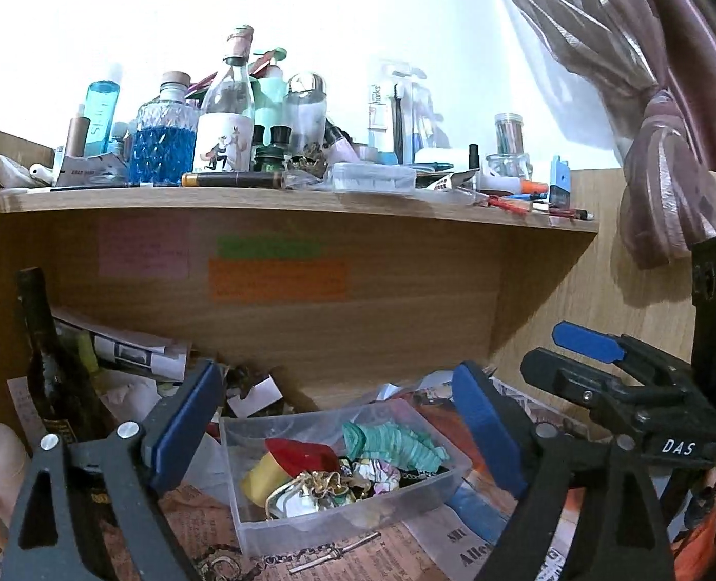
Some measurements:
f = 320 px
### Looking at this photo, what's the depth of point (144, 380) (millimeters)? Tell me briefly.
Point (144, 380) appears at a camera distance of 281 millimeters.

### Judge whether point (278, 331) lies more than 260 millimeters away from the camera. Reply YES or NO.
YES

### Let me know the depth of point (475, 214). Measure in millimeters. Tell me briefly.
The estimated depth of point (475, 214) from the camera is 277 millimeters.

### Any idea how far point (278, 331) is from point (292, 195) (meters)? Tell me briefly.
The Euclidean distance from point (278, 331) to point (292, 195) measures 0.289 meters.

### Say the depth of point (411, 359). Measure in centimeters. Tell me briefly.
The distance from the camera to point (411, 359) is 56.0 centimeters.

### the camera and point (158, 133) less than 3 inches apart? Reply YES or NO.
NO

